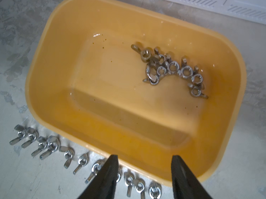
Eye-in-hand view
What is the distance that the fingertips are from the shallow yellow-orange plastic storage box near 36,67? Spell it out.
Seventeen centimetres.
